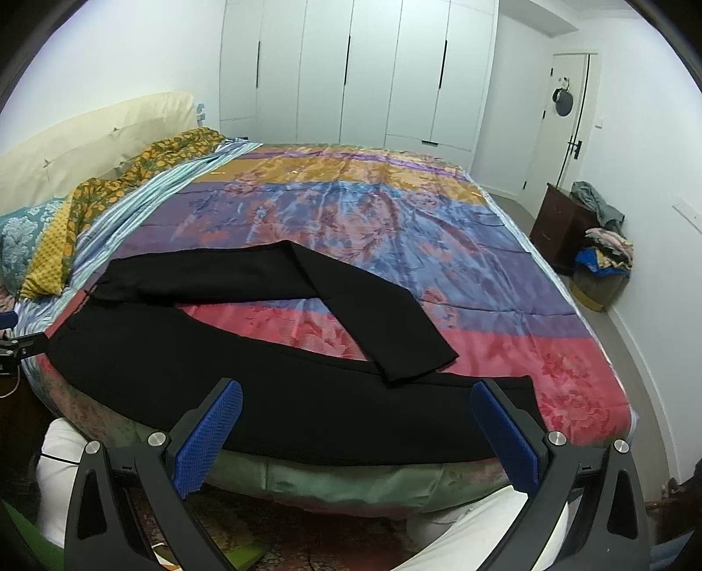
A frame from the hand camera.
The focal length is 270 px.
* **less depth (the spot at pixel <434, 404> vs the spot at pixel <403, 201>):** The spot at pixel <434, 404>
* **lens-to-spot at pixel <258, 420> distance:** 30.2 cm
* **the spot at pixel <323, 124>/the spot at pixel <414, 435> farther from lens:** The spot at pixel <323, 124>
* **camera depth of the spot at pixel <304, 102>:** 186.8 cm
